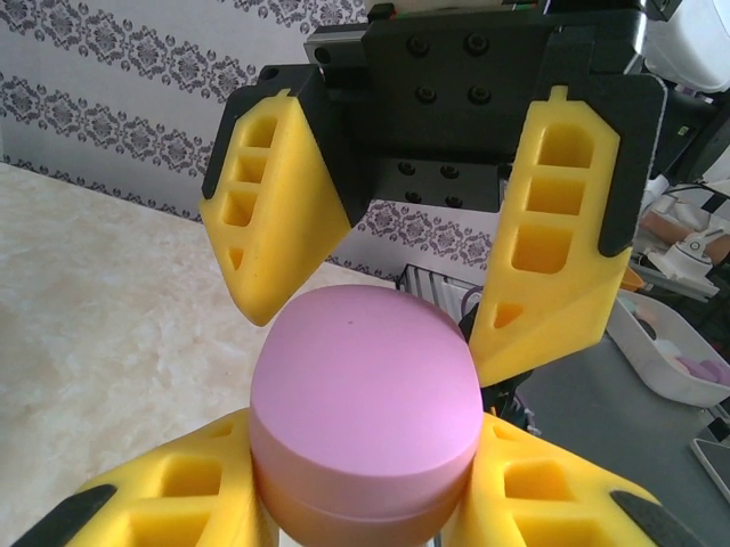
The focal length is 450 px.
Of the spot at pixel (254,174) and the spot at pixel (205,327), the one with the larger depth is the spot at pixel (205,327).
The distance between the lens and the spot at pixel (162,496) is 7 centimeters.
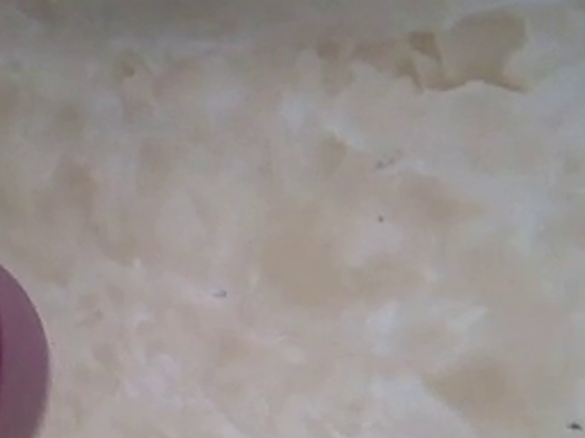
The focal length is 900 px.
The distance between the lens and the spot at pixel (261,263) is 36 centimeters.
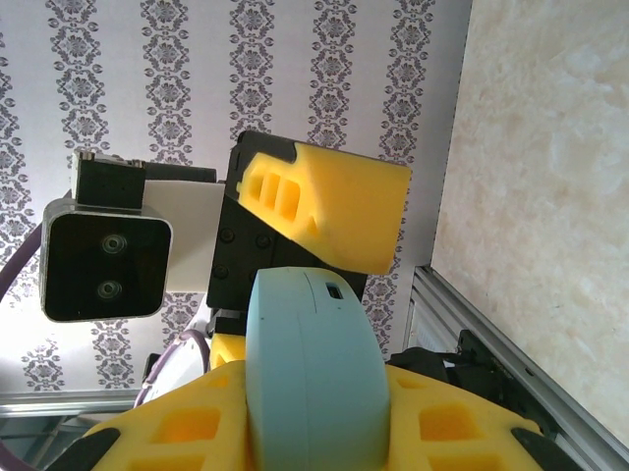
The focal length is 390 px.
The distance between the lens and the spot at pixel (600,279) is 36 centimeters.
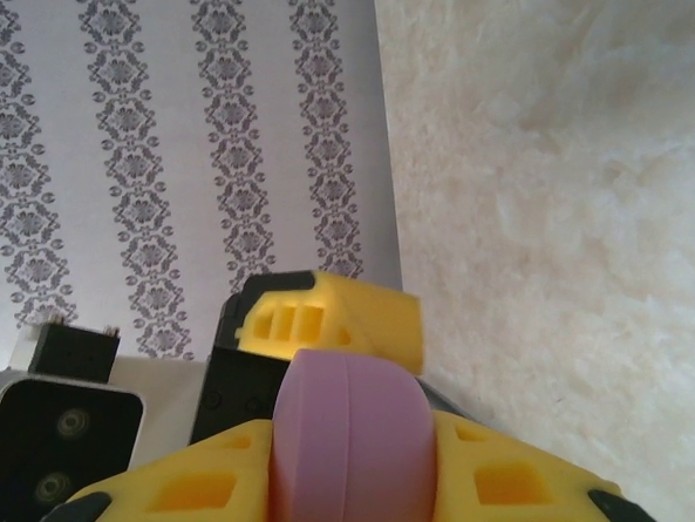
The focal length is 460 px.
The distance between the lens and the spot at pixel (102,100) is 59 centimeters.
